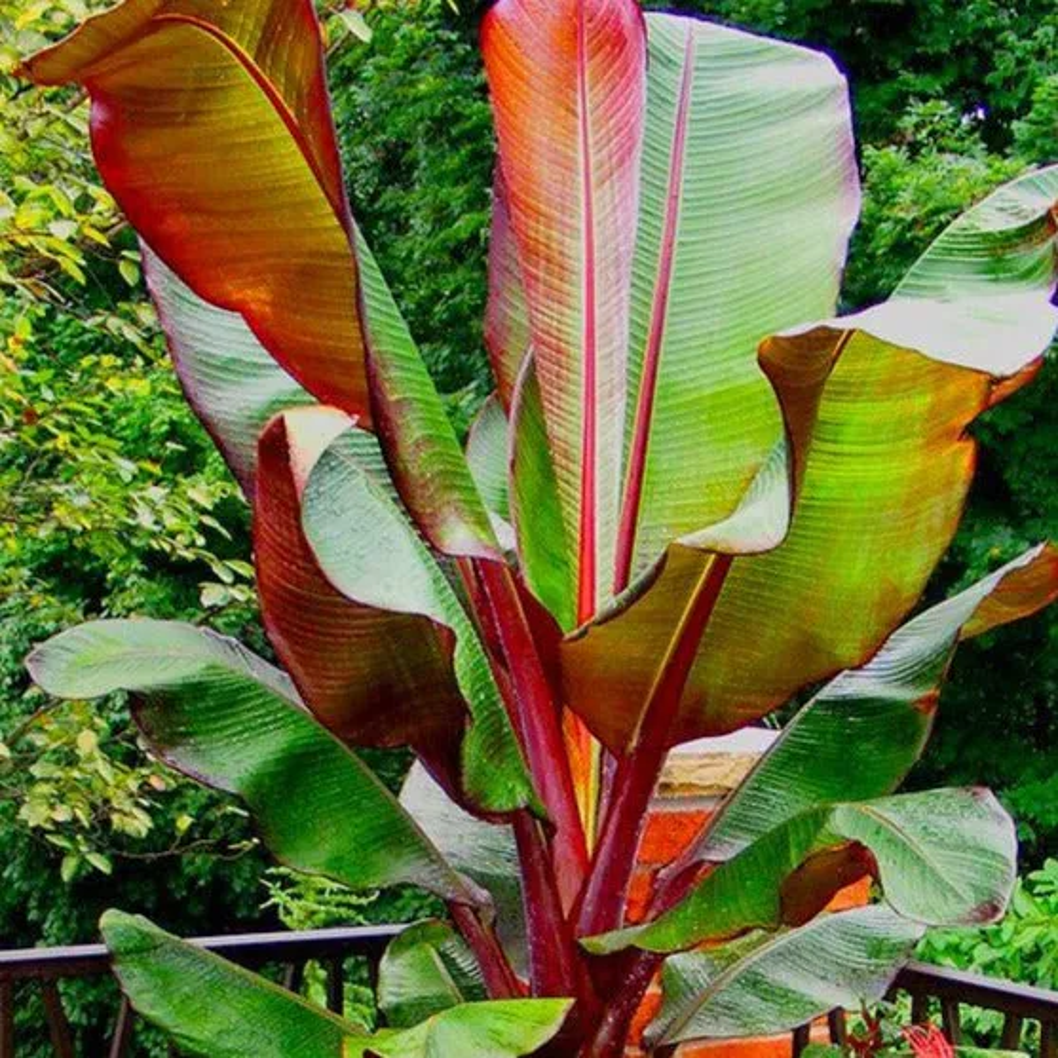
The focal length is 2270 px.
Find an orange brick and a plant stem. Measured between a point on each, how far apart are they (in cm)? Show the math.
Orange brick: at (669, 832), depth ≈ 285.6 cm
Plant stem: at (646, 760), depth ≈ 239.7 cm
Gap across the image ≈ 14.8 cm
Depth gap = 285.6 - 239.7 = 45.9 cm
Distance = sqrt(gap across the image^2 + depth gap^2) = sqrt(14.8^2 + 45.9^2) = 48.2 cm
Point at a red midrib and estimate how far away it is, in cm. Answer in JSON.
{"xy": [656, 337], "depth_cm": 259.3}
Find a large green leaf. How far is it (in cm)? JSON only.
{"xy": [707, 287], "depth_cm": 259.5}
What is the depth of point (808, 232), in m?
2.587
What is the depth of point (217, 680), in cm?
246.5
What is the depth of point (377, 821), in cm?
246.4
